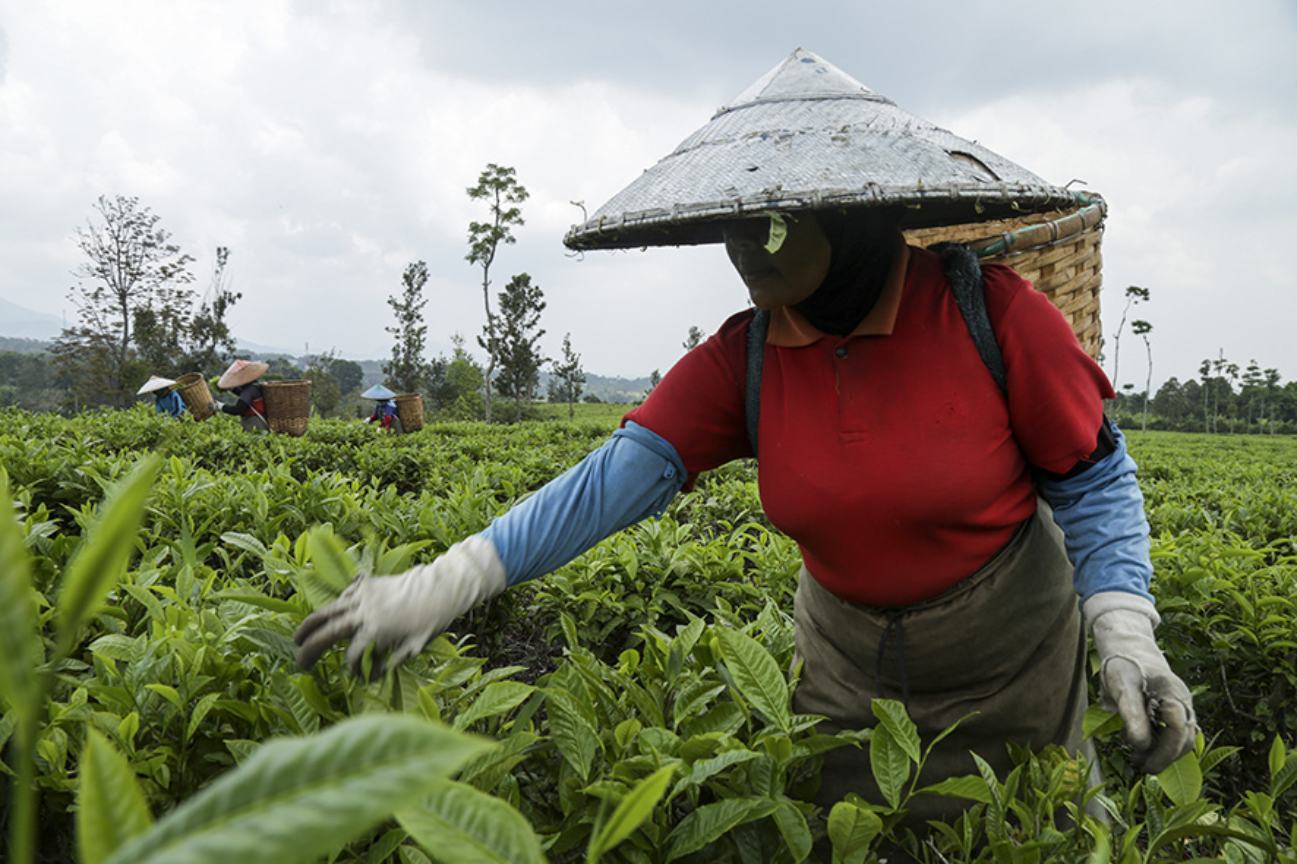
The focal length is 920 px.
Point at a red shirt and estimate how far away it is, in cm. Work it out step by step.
Position in the image: (893, 428)
Edges: (630, 419), (1100, 410)
Size in pixels = √((1100 − 630)² + (419 − 410)²) = 470 px
Real size ≈ 54.1 cm
Distance = focal length × real size ÷ size in pixels = 920 × 54.1 ÷ 470 = 105.9 cm
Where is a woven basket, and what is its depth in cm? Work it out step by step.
Position in the image: (1045, 258)
Edges: (906, 232), (1101, 284)
Size in pixels = √((1101 − 906)² + (284 − 232)²) = 202 px
Real size ≈ 27.8 cm
Distance = focal length × real size ÷ size in pixels = 920 × 27.8 ÷ 202 = 126.6 cm
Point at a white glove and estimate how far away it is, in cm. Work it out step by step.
Position in the image: (403, 608)
Edges: (297, 656), (499, 563)
Size in pixels = √((499 − 297)² + (656 − 563)²) = 222 px
Real size ≈ 19.6 cm
Distance = focal length × real size ÷ size in pixels = 920 × 19.6 ÷ 222 = 81.2 cm
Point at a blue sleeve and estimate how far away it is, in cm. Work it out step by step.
Position in the image: (587, 503)
Edges: (501, 558), (674, 448)
Size in pixels = √((674 − 501)² + (558 − 448)²) = 205 px
Real size ≈ 24.8 cm
Distance = focal length × real size ÷ size in pixels = 920 × 24.8 ÷ 205 = 111.3 cm
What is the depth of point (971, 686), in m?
1.121
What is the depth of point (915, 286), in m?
1.090
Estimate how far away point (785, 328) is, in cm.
111.8
